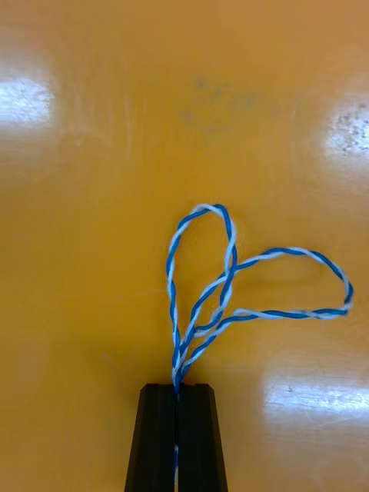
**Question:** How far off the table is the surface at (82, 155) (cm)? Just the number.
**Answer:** 0.0

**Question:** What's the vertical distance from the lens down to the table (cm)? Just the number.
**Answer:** 8.7

